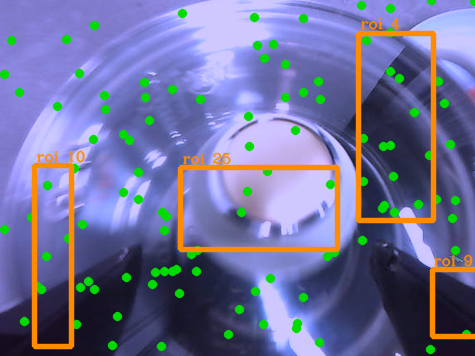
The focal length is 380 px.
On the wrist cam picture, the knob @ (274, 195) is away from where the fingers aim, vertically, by 2.2 cm up.
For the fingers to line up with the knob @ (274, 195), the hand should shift 0.5 cm to the right.
